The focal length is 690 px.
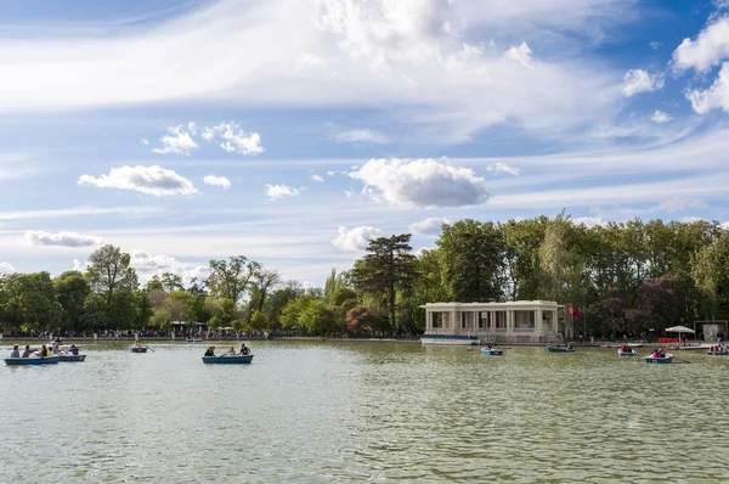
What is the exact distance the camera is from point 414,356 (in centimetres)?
5900

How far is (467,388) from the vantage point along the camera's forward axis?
32875 millimetres

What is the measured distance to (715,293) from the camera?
7606 cm

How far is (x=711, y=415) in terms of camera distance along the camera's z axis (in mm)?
24078

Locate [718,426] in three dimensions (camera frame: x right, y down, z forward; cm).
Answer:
(1125, 585, 2180)

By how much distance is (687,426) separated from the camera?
21.8 m

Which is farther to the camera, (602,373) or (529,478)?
(602,373)

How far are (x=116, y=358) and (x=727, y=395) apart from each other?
152 feet

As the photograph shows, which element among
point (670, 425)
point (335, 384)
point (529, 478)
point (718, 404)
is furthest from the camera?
point (335, 384)

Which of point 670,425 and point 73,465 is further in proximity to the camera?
point 670,425

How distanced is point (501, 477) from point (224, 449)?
7.58 m

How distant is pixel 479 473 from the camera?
51.8 feet

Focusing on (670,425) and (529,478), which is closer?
(529,478)

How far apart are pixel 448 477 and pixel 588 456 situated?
4.26m

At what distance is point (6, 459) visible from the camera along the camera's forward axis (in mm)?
17469

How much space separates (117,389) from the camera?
32.8 m

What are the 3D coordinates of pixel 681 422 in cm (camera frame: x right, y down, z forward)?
(1038, 592, 2252)

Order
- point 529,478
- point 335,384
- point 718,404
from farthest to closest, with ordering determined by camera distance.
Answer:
point 335,384 → point 718,404 → point 529,478

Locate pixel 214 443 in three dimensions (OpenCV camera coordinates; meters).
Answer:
(-4.25, 5.70, 19.45)

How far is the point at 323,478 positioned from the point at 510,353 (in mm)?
51505

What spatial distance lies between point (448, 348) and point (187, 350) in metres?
28.4

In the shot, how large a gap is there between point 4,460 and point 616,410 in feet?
65.7

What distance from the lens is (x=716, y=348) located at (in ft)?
192
